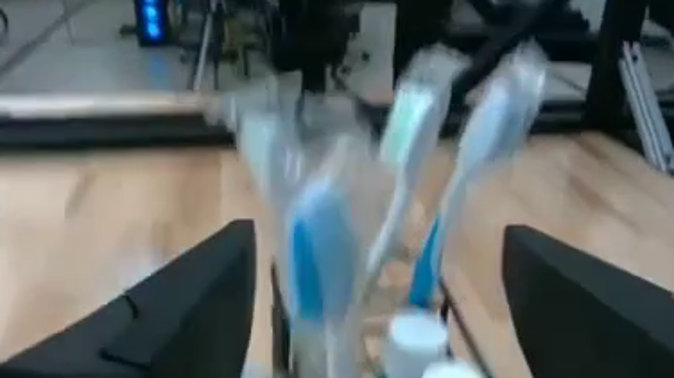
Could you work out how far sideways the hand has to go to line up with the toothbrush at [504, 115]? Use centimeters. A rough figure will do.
5 cm right.
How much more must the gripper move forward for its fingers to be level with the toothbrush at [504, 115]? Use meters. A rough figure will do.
0.09 m.
